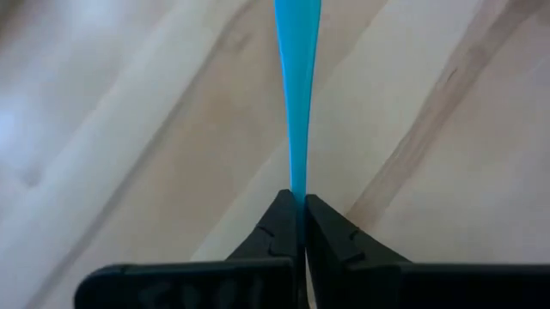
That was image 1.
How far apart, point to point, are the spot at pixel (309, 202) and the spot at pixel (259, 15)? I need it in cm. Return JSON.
{"estimate_cm": 9.8}
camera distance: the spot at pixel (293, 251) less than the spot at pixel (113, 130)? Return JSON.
{"estimate": true}
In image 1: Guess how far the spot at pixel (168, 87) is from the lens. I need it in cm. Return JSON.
{"estimate_cm": 13.9}
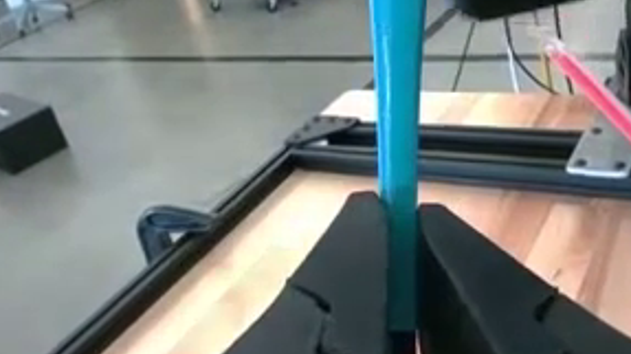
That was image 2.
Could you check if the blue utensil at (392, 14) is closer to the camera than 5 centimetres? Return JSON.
{"estimate": false}
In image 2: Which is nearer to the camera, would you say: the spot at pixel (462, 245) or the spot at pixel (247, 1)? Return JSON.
{"estimate": "spot at pixel (462, 245)"}
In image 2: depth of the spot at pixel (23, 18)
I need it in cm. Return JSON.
{"estimate_cm": 499.5}
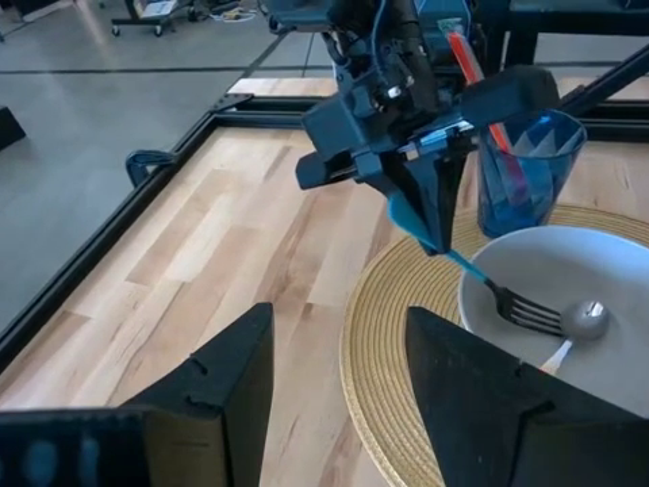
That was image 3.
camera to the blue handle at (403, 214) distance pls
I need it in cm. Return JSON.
{"estimate_cm": 32.8}
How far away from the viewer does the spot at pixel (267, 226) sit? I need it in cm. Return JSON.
{"estimate_cm": 53.0}
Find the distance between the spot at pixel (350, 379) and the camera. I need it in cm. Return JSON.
{"estimate_cm": 36.7}
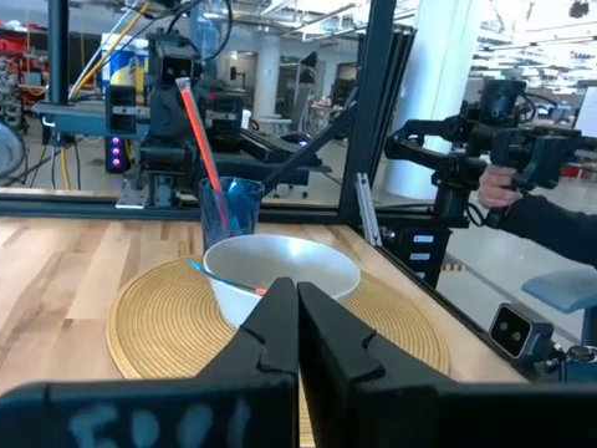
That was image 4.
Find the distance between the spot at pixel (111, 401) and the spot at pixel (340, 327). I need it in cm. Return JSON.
{"estimate_cm": 5.1}
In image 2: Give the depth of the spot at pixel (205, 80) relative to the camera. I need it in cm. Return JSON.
{"estimate_cm": 358.6}
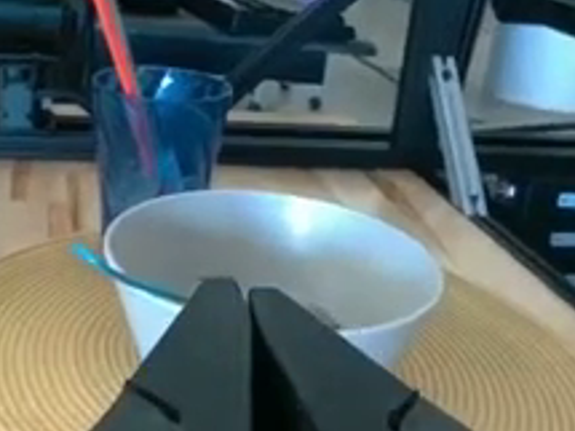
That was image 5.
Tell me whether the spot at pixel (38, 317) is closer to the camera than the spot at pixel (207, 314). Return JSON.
{"estimate": false}
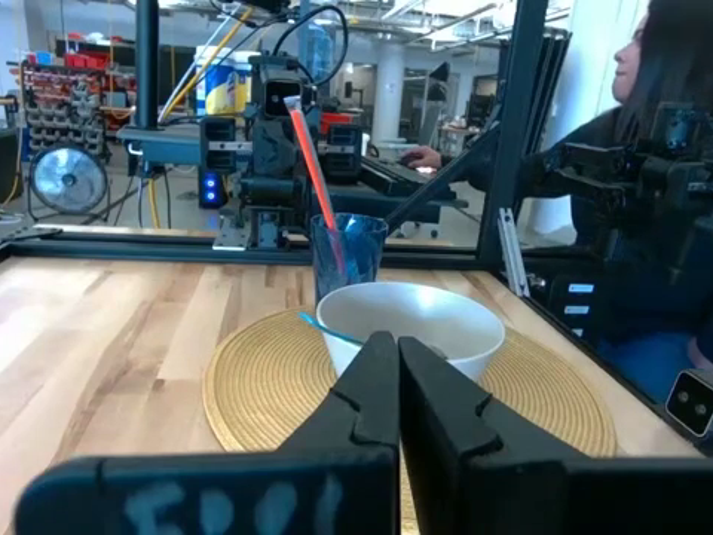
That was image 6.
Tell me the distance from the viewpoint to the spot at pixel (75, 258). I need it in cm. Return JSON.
{"estimate_cm": 52.1}
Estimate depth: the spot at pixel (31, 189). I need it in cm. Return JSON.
{"estimate_cm": 303.4}
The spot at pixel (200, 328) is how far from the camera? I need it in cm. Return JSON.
{"estimate_cm": 40.6}
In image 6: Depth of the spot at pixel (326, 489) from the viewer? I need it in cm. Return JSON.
{"estimate_cm": 3.5}
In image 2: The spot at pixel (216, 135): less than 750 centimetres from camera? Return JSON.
{"estimate": true}
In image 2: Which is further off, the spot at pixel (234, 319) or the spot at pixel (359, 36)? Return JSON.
{"estimate": "spot at pixel (359, 36)"}
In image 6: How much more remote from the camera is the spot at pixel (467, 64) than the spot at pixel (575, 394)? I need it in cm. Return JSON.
{"estimate_cm": 285.8}
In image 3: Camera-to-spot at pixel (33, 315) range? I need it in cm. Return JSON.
{"estimate_cm": 44.9}
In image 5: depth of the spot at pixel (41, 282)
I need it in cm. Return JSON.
{"estimate_cm": 40.2}
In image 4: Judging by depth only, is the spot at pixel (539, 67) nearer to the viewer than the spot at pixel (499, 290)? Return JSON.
{"estimate": false}
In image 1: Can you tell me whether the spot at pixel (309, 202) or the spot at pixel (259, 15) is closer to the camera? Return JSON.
{"estimate": "spot at pixel (309, 202)"}
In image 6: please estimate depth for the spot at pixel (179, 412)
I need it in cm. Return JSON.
{"estimate_cm": 31.6}
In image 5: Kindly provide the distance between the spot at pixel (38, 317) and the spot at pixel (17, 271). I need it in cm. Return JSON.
{"estimate_cm": 3.9}
